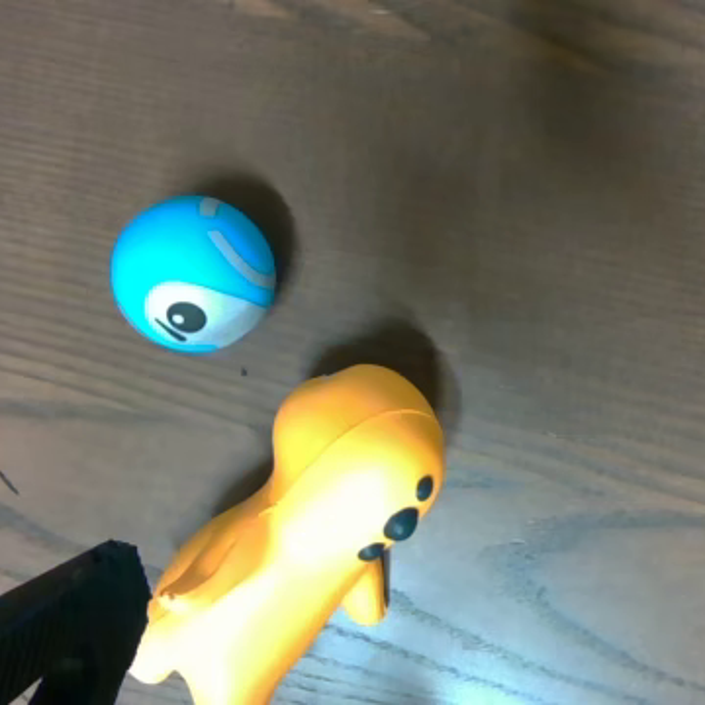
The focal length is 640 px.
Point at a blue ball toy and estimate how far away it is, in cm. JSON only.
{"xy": [192, 257], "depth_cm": 21.8}
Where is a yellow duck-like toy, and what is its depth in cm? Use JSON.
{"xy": [281, 561], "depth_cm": 20.9}
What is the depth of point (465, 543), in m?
0.274
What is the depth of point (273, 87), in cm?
27.4
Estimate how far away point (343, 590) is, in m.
0.224
